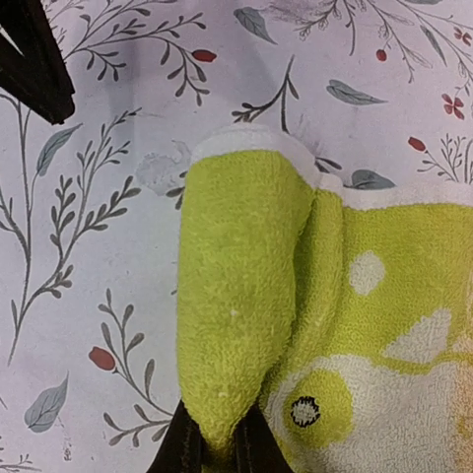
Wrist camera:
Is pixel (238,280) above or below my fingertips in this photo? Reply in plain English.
In the photo, pixel (238,280) is above the fingertips.
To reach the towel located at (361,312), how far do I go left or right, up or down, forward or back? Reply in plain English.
4.1 cm to the right, 2.8 cm up and 0.9 cm forward to reach the towel located at (361,312).
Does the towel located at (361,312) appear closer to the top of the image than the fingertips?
Yes.
